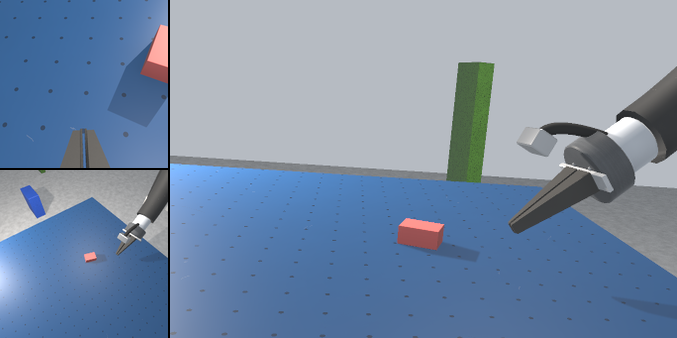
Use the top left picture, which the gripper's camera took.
**Which of point x=56, y=110 and point x=26, y=73 is the camera farther from?**
point x=26, y=73

**Which is nearer to us in this shot, point x=120, y=152 or point x=85, y=101?**
point x=120, y=152

**For this image, determine the depth of point x=101, y=43. (in inches)**
7.2

**Say the depth of point x=145, y=93. (in inches)**
5.9

**Depth to point x=65, y=108, please. (in inches)**
5.8

**how far is point x=26, y=73 from point x=101, y=43 in real life
(in inches)**
3.8

